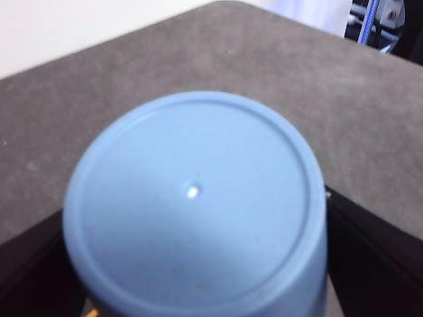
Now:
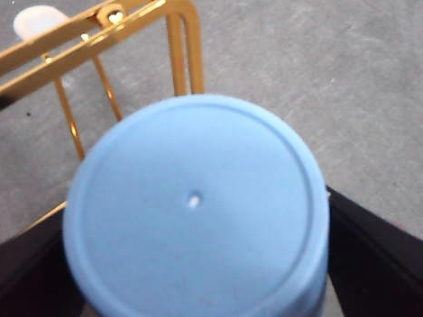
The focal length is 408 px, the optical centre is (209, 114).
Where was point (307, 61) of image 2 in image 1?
hidden
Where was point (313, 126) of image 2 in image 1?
hidden
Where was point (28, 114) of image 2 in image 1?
hidden
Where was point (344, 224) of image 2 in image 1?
on the gripper
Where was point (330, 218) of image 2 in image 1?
on the gripper
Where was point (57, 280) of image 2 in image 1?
on the gripper
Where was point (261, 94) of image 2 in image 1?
hidden
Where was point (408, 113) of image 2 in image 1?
hidden
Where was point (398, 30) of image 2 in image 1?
[330, 163]
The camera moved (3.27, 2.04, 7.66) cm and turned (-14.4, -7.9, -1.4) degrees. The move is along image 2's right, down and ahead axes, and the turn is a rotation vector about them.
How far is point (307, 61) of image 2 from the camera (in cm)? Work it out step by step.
Match in image 1: hidden, so can't triangulate
Depth ≈ 35.3 cm
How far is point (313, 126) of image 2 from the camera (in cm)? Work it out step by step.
Match in image 1: hidden, so can't triangulate
Depth ≈ 30.9 cm
